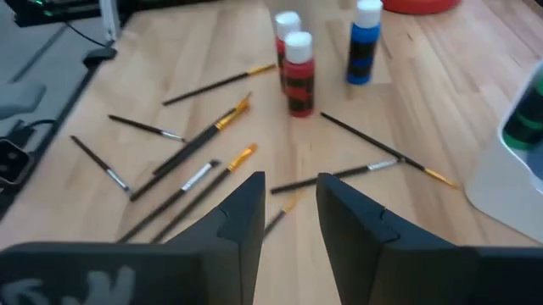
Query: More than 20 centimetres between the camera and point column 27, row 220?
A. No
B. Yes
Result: B.
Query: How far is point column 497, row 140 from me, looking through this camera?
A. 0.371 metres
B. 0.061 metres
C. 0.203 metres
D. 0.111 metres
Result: C.
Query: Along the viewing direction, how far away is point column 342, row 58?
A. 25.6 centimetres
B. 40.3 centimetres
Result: B.
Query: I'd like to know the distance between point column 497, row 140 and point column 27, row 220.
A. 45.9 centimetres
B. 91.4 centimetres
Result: A.
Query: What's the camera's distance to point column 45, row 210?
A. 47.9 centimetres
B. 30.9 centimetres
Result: B.
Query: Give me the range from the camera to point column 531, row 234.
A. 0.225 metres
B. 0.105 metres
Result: A.
